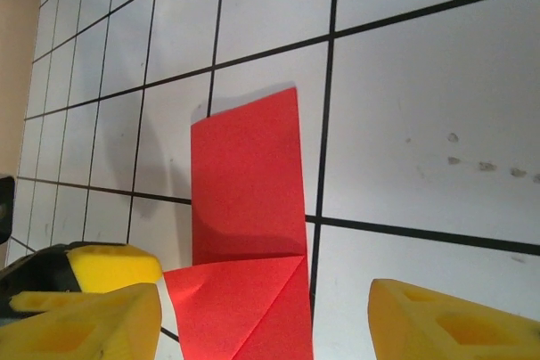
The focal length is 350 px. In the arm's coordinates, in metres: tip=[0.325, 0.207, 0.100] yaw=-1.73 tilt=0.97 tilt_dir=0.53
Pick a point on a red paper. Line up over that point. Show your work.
Red paper: at (241, 304)
Going straight down, the gripper lands at: (395, 278)
Error right in the picture ≈ -0.096 m
Error up in the picture ≈ -0.019 m
Picture right, in the arm's axes = (cos(yaw), sin(yaw)) = (cos(-1.73), sin(-1.73)) = (-0.159, -0.987)
Picture up, in the arm's axes = (-sin(yaw), cos(yaw)) = (0.987, -0.159)
Move = error right * picture right + error up * picture up = -0.096 * (-0.159, -0.987) + (-0.019) * (0.987, -0.159) = (-0.003, 0.098) m
Target = tip + move = (0.325, 0.207) + (-0.003, 0.098) = (0.322, 0.305) m
Distance to move = sqrt((-0.003)^2 + 0.098^2) = 0.098 m
Lined up to begin with (within 0.02 m)? 0.098 >= 0.02, so no
